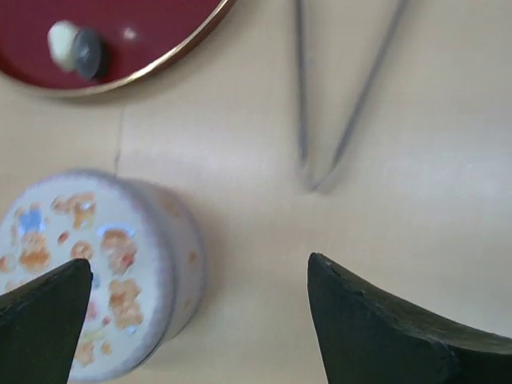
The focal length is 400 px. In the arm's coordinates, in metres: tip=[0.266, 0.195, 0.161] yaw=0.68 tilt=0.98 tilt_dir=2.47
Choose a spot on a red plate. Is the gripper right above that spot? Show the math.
Red plate: pixel (151, 15)
Spot straight below the gripper: (264, 254)
Gap right in the image ≈ -0.079 m
Gap up in the image ≈ 0.178 m
Image right, in the arm's axes = (cos(yaw), sin(yaw)) = (cos(0.68), sin(0.68)) = (0.778, 0.629)
Image up, in the arm's axes = (-sin(yaw), cos(yaw)) = (-0.629, 0.778)
Move = gap right * image right + gap up * image up = -0.079 * (0.778, 0.629) + 0.178 * (-0.629, 0.778) = (-0.173, 0.089) m
Target = tip + move = (0.266, 0.195) + (-0.173, 0.089) = (0.093, 0.284) m
Length of the move = sqrt((-0.173)^2 + 0.089^2) = 0.195 m
Lined up (within 0.02 m)? 0.195 >= 0.02, so no
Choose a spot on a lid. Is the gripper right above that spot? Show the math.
Lid: pixel (76, 214)
Spot straight below the gripper: (264, 254)
Gap right in the image ≈ -0.102 m
Gap up in the image ≈ 0.026 m
Image right, in the arm's axes = (cos(yaw), sin(yaw)) = (cos(0.68), sin(0.68)) = (0.778, 0.629)
Image up, in the arm's axes = (-sin(yaw), cos(yaw)) = (-0.629, 0.778)
Move = gap right * image right + gap up * image up = -0.102 * (0.778, 0.629) + 0.026 * (-0.629, 0.778) = (-0.096, -0.044) m
Target = tip + move = (0.266, 0.195) + (-0.096, -0.044) = (0.170, 0.151) m
Length of the move = sqrt((-0.096)^2 + (-0.044)^2) = 0.106 m
Lined up (within 0.02 m)? 0.106 >= 0.02, so no
